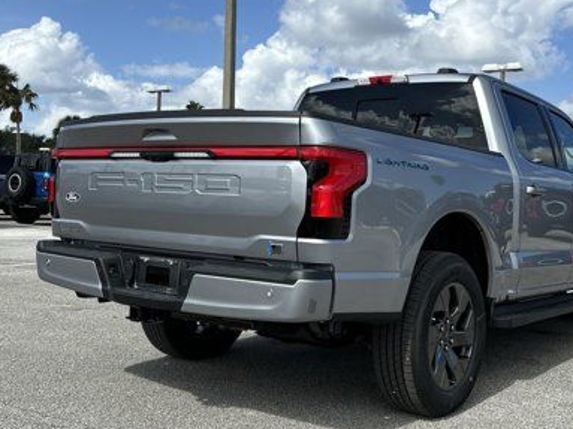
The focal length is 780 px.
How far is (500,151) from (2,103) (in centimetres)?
5411

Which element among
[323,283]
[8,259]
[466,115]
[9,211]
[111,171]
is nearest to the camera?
[323,283]

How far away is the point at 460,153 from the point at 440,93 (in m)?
0.93

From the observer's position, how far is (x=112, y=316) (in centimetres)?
692

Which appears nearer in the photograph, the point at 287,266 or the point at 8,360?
the point at 287,266

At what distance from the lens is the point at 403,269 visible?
370 centimetres

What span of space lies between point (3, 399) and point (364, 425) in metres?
1.90

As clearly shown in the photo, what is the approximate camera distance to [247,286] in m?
3.44

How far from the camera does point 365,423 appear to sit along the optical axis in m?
3.90

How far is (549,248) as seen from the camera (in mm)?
5208

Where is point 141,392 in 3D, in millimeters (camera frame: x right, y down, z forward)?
(-803, 986, 4448)

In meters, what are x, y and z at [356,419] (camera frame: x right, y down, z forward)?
(0.36, 1.03, 3.97)

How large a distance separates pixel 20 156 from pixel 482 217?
2126 cm

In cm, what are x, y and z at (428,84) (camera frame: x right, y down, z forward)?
(94, -86, 508)

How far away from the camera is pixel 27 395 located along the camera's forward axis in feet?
14.3

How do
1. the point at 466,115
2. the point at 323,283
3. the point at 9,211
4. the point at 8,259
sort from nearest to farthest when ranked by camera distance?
the point at 323,283
the point at 466,115
the point at 8,259
the point at 9,211

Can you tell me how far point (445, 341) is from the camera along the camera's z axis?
4109 mm

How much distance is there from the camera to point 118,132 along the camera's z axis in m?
4.11

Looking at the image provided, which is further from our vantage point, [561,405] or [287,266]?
[561,405]

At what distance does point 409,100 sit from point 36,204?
1840 centimetres

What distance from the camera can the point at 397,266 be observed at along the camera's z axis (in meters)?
3.66

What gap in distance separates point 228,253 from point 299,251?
15.9 inches

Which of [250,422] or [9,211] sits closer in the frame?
[250,422]
